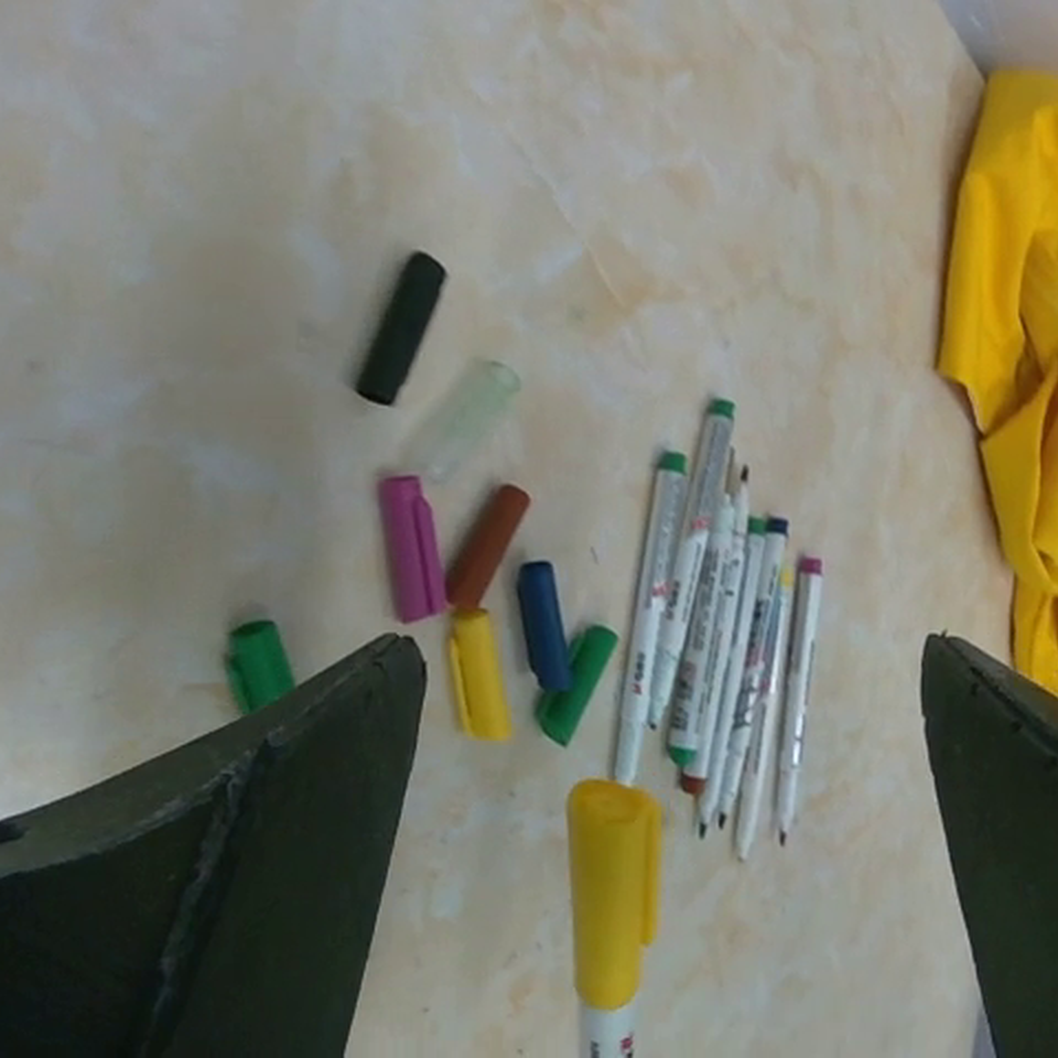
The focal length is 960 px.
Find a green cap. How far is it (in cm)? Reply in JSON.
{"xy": [565, 704], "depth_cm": 31.7}
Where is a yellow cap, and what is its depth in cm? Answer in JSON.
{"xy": [474, 638], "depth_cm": 28.4}
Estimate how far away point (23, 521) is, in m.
0.20
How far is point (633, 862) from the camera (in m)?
0.14
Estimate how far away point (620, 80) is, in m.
0.33
